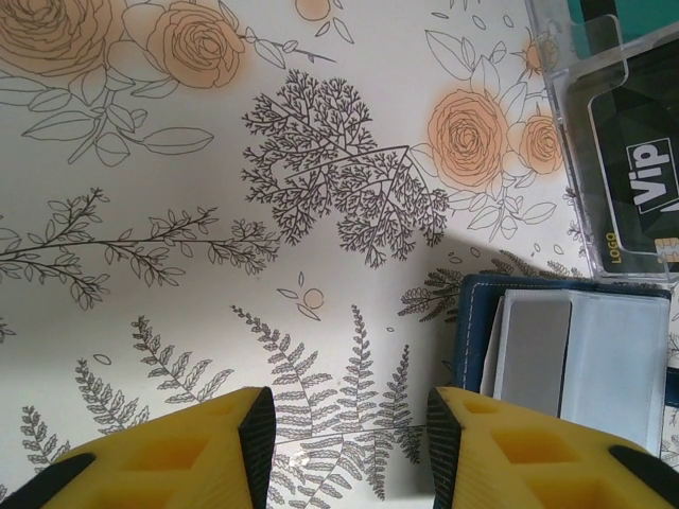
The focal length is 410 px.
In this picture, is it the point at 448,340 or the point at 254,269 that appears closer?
the point at 254,269

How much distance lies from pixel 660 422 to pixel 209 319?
0.757 ft

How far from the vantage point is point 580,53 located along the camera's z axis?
7.47 inches

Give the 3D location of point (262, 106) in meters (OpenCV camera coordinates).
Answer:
(-0.027, -0.050, 0.137)

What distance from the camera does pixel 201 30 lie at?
0.423 feet

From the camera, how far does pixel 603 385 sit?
0.640 feet

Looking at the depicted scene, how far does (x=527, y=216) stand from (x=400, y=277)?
0.069m

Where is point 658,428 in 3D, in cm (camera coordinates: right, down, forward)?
(16.2, 8.9, 21.0)

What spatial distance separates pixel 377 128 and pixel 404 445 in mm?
124

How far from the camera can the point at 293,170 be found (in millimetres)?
142

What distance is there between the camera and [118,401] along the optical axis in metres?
0.125

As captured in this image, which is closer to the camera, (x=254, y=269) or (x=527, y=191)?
(x=254, y=269)

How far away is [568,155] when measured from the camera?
0.190 metres

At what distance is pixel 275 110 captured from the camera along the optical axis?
0.139 metres

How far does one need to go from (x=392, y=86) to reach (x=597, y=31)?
0.362ft

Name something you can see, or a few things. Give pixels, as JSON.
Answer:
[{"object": "dark card", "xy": [637, 180]}]

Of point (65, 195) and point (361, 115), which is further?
point (361, 115)

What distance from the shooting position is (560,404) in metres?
0.180
